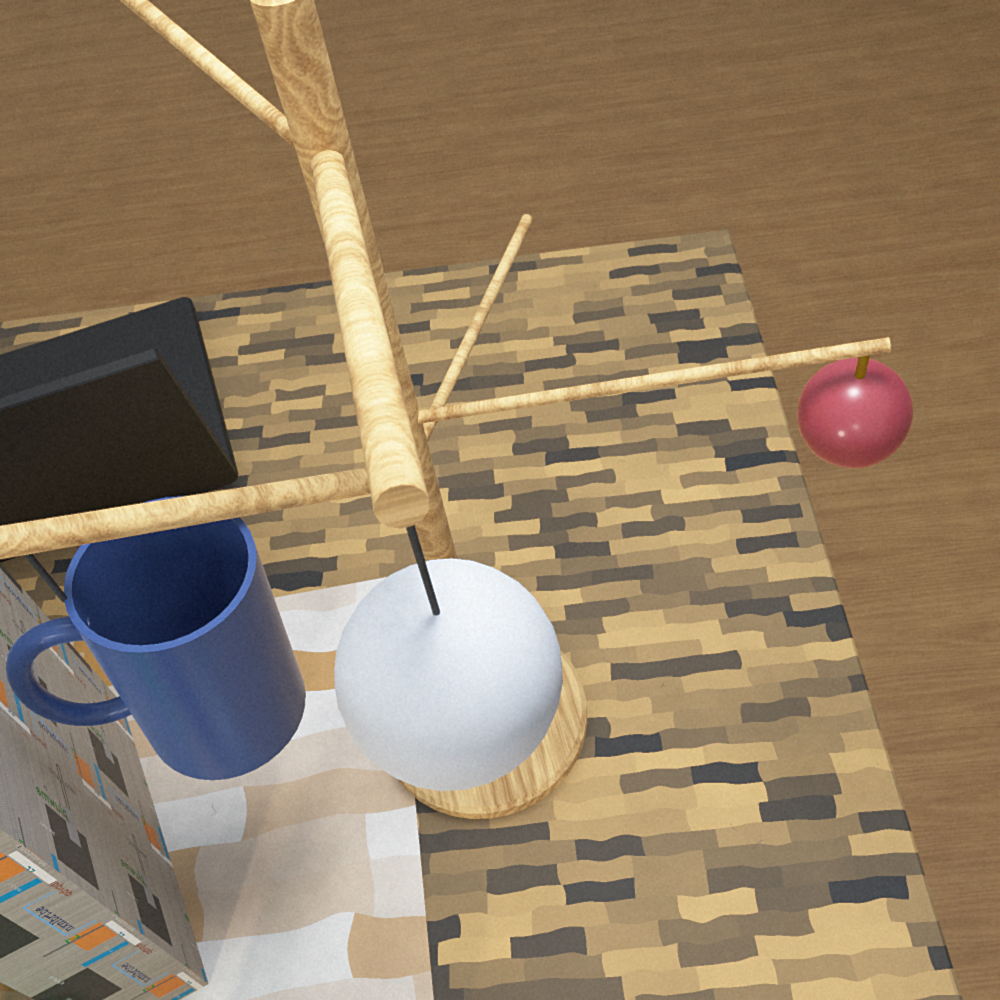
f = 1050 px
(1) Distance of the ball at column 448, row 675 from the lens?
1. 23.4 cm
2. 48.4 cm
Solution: 1
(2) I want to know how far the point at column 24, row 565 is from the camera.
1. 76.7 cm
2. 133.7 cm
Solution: 1
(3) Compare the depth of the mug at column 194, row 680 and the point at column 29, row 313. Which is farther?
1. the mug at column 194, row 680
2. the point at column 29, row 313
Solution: 2
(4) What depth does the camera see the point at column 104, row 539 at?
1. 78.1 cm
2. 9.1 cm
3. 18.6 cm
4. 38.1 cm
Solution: 4
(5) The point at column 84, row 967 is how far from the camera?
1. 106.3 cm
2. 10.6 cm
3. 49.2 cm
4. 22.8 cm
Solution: 3
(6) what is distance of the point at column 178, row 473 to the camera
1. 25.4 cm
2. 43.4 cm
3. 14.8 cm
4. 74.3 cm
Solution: 4
